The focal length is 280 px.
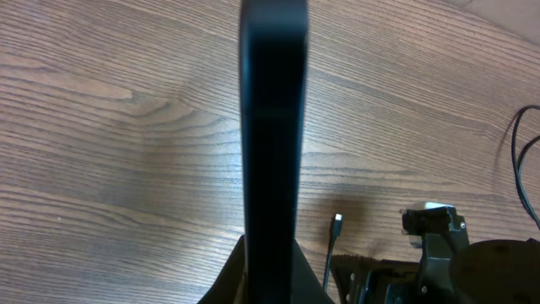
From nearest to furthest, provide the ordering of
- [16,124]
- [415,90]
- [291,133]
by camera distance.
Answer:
1. [291,133]
2. [16,124]
3. [415,90]

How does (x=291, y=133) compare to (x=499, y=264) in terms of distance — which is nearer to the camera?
(x=291, y=133)

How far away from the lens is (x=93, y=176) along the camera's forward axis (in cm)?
28.2

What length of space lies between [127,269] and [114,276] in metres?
0.014

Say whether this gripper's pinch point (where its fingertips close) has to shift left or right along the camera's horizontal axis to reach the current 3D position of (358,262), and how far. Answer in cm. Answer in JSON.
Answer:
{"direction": "right", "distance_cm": 8.4}

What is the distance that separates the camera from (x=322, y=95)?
346 millimetres

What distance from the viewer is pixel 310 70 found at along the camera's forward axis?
1.123 ft

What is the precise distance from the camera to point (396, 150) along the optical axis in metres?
0.372

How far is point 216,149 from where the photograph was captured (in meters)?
0.313

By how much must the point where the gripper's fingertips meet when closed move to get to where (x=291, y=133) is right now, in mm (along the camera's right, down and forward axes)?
(5, -37, -47)

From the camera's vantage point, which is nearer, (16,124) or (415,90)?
(16,124)

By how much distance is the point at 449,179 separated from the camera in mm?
393

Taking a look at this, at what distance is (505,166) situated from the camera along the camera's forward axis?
16.51 inches

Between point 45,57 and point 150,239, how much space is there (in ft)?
0.701

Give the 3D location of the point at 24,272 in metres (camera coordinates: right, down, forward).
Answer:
(-0.242, 0.118, 0.267)

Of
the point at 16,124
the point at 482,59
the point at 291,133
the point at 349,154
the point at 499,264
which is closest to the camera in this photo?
the point at 291,133

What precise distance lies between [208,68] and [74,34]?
138mm

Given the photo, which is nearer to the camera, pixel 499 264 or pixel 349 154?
pixel 499 264

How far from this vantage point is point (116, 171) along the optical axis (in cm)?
28.8

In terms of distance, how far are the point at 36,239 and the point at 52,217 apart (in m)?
0.025

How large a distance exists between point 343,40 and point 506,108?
0.950 feet

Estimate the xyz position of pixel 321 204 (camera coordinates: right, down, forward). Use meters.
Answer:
(0.063, 0.065, 0.345)

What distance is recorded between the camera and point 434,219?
23.6 cm

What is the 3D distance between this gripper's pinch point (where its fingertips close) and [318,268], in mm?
278

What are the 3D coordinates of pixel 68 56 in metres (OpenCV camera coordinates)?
(-0.207, -0.099, 0.277)

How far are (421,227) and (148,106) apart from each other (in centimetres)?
29.3

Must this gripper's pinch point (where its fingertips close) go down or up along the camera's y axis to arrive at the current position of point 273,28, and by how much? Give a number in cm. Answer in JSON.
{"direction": "up", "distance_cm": 5.3}
